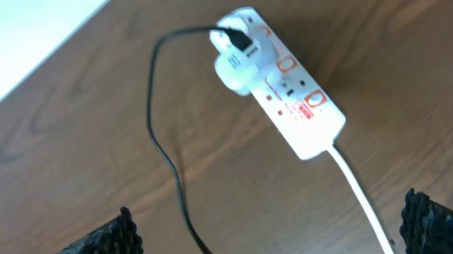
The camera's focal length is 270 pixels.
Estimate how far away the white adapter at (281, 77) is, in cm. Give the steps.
Physical size ≈ 6.6 cm
Endpoints: (256, 99), (299, 62)
Apparent size = √((299 - 256)² + (99 - 62)²) = 57 px
Depth = focal length · physical size / apparent size = 270 · 6.6 / 57 = 31.3 cm
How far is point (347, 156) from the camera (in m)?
0.29
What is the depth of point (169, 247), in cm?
34.0
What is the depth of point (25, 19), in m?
0.41
